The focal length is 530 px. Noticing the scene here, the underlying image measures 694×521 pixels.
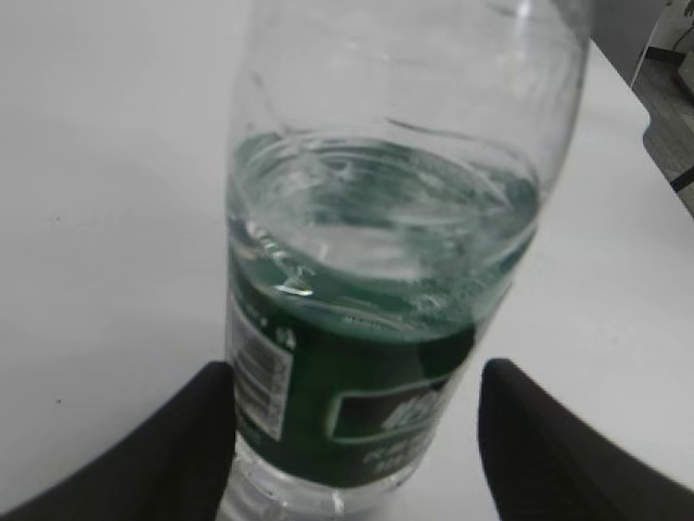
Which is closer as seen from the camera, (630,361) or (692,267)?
(630,361)

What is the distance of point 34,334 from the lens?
0.562ft

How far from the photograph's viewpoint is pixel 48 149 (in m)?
0.24

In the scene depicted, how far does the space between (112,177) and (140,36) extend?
0.14 metres

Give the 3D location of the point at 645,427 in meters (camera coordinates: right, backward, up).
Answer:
(0.104, -0.188, -0.064)

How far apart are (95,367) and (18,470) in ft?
0.11

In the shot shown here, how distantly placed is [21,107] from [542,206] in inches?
10.34

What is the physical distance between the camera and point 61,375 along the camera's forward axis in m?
0.16

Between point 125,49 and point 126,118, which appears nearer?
point 126,118

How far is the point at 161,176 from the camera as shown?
239 millimetres

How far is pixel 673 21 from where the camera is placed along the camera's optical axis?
2164 mm

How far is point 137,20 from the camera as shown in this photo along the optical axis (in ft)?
1.15

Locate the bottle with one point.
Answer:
(380,218)

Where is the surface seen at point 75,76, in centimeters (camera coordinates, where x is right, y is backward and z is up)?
(-14.5, -28.7, 8.9)

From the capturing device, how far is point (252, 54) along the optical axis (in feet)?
1.13

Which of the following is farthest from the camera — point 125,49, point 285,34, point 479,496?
point 285,34

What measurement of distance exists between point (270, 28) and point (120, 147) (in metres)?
0.17

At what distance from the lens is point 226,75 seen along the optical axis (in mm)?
317
